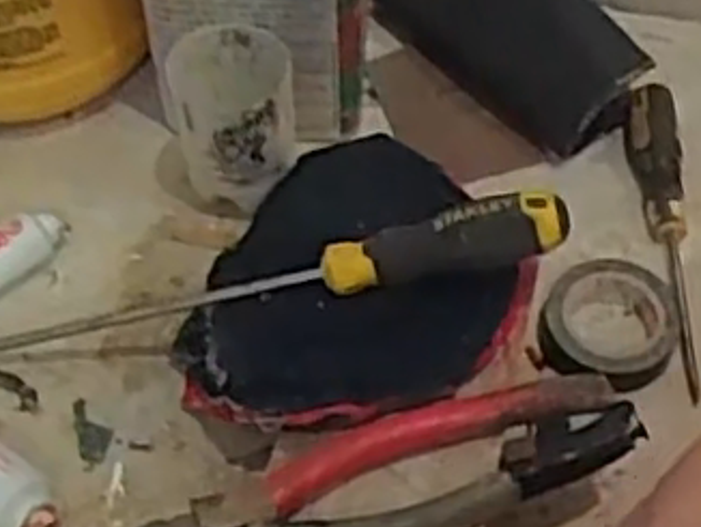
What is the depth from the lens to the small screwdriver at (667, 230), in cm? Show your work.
Edges: (648, 83), (692, 405)
Real size parallel to the image plane ≈ 16.2 cm
Apparent size = √((692 − 648)² + (405 − 83)²) = 325 px
Focal length ≈ 1260 px
Depth = focal length × real size ÷ apparent size = 1260 × 16.2 ÷ 325 = 62.8 cm
